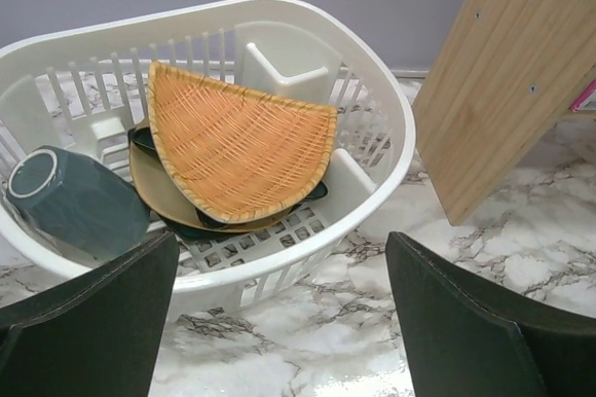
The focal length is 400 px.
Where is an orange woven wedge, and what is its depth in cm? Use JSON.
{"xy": [245, 150], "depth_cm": 47.4}
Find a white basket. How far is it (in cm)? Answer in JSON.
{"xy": [292, 49], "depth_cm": 53.5}
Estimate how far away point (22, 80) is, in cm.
39.7
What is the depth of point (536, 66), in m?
0.391
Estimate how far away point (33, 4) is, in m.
0.561
